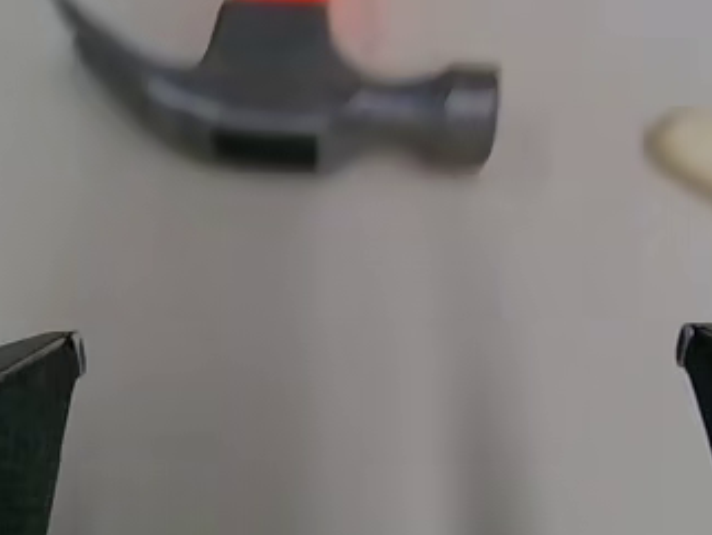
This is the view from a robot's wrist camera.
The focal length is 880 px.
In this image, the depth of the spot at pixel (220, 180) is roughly 19.9 cm.
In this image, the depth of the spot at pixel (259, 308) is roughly 18.6 cm.
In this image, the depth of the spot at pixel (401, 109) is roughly 18.7 cm.
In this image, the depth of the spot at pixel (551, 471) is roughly 17.1 cm.
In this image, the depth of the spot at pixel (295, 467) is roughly 17.0 cm.
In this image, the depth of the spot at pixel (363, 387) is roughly 17.9 cm.
